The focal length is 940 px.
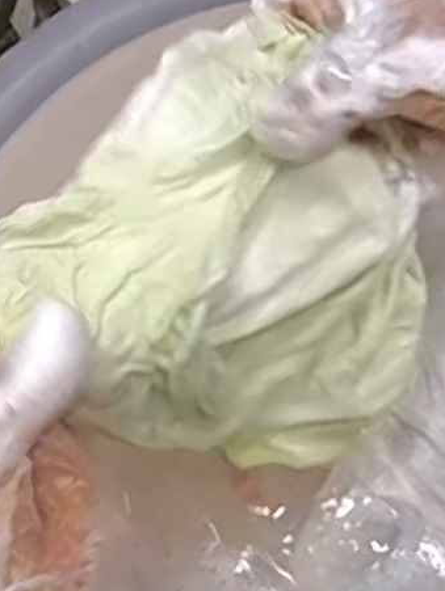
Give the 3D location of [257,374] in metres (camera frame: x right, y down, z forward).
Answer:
(0.015, 0.033, 0.392)

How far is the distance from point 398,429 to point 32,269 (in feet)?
0.714

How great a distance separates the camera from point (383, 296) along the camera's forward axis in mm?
394

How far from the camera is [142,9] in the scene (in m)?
0.418

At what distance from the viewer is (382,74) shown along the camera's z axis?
312mm

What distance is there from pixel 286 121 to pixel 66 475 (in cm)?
14.6

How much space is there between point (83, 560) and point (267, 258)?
0.135 metres

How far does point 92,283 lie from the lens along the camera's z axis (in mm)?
350

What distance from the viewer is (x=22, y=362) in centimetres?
30.7

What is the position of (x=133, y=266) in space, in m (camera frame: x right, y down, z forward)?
(-0.033, -0.011, 0.355)

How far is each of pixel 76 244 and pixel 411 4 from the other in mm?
148

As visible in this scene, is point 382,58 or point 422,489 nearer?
point 382,58

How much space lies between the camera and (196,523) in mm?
470

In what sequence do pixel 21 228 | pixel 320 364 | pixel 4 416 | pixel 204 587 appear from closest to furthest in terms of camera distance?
pixel 4 416
pixel 21 228
pixel 320 364
pixel 204 587

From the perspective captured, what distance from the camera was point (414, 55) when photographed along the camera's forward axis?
30.7 centimetres

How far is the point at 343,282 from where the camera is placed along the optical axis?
37.5cm

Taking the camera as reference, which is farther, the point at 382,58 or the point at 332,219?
the point at 332,219

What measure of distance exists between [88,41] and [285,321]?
0.499 ft

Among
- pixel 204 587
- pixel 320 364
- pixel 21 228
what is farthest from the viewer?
pixel 204 587

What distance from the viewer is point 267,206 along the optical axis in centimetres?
36.6

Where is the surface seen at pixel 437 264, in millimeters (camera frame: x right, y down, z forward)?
(115, -17, 496)

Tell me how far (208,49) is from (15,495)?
18.2 centimetres

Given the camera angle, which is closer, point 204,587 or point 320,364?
point 320,364
